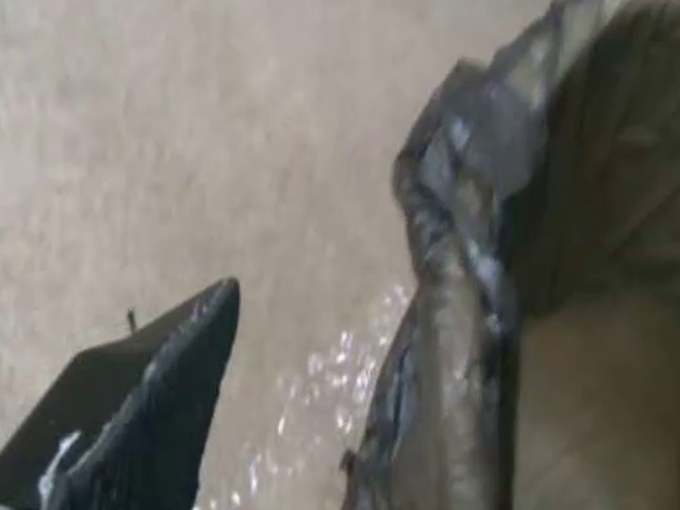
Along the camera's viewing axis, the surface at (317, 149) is 430 millimeters out.
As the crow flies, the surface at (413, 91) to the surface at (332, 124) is 70 millimeters.
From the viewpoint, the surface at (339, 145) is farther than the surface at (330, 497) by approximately 93 millimeters.
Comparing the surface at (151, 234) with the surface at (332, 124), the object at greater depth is the surface at (332, 124).
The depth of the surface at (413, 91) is 470 millimeters.
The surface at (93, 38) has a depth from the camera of 425 millimeters.
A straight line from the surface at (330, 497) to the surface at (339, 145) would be 179 millimeters long.
